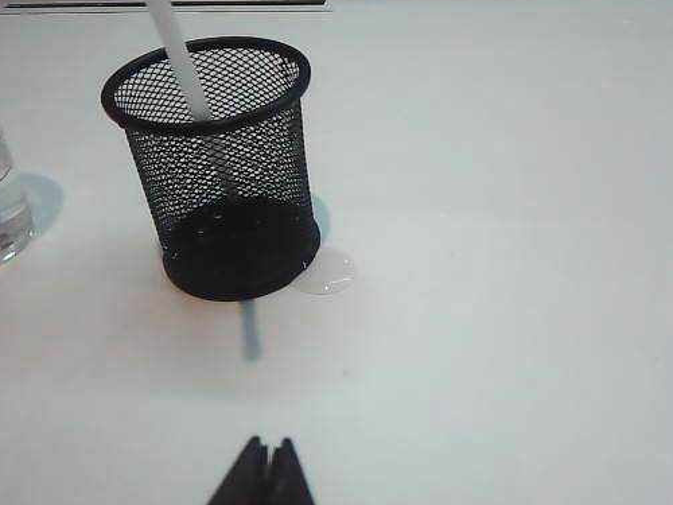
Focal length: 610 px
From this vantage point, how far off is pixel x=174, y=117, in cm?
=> 29.3cm
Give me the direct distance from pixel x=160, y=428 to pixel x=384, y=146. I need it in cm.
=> 23.0cm
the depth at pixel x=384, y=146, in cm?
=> 39.9cm
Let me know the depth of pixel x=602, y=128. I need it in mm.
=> 395mm
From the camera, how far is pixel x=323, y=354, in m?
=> 0.269m
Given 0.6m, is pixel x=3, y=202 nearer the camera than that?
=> Yes
